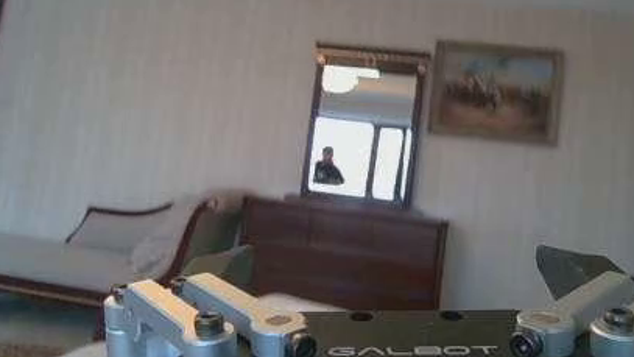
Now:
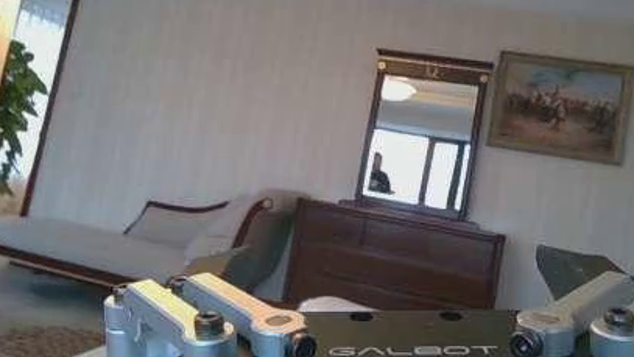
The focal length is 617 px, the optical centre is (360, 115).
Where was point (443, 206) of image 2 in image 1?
[388, 196]
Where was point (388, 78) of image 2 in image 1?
[328, 71]
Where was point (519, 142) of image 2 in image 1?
[458, 129]
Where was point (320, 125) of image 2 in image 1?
[262, 121]
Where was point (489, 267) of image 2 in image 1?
[434, 254]
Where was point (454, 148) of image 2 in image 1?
[398, 135]
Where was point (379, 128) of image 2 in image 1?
[321, 117]
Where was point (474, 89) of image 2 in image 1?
[413, 78]
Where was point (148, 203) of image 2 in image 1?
[89, 209]
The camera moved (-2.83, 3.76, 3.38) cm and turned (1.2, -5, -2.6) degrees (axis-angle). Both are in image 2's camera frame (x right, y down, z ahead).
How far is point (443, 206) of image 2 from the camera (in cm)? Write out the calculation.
Same point in image 1: (388, 196)
Lens distortion: small
Without the rotation = (388, 196) rotated by (-1.2, 5, 2.6) degrees = (438, 212)
Parallax in y = 212 - 206 = 6 px, too small to triangulate
Depth by eye: about 371.6 cm
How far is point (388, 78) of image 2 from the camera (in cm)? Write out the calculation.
Same point in image 1: (328, 71)
Lens distortion: small
Without the rotation = (328, 71) rotated by (-1.2, 5, 2.6) degrees = (384, 84)
Parallax in y = 84 - 78 = 6 px, too small to triangulate
Depth by eye: about 389.3 cm
